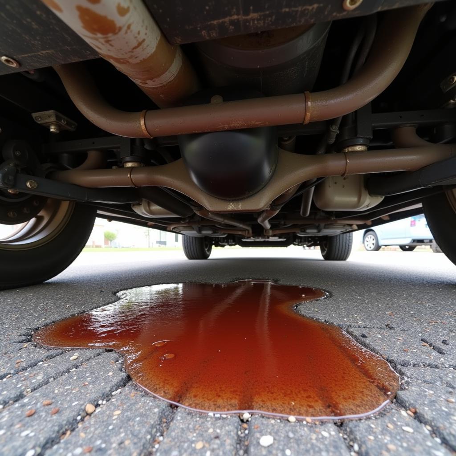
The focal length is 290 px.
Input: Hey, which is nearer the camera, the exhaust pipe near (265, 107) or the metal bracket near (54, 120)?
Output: The nearer one is the exhaust pipe.
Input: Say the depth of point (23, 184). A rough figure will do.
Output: 85 cm or so.
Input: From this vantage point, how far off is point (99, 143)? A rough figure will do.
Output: That's 88 cm.
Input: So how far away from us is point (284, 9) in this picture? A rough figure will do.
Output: Approximately 57 cm.
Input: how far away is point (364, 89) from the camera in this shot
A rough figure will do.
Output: It's roughly 68 cm from the lens.
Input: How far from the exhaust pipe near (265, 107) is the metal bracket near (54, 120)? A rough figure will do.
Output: 59 cm
